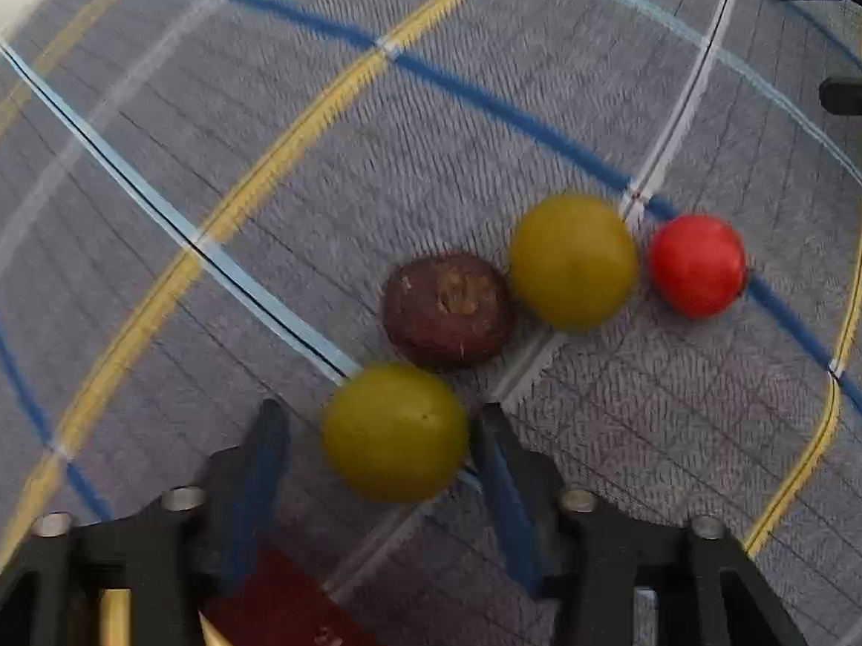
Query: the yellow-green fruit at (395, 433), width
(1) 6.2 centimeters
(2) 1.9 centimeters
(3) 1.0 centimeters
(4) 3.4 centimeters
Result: 4
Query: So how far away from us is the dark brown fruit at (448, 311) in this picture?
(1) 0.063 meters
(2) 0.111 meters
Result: 2
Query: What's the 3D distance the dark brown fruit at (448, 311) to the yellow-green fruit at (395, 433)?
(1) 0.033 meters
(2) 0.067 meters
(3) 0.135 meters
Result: 1
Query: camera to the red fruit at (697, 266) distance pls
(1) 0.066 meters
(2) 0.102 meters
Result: 2
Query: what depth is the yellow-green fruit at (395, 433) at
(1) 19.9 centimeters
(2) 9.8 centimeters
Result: 2
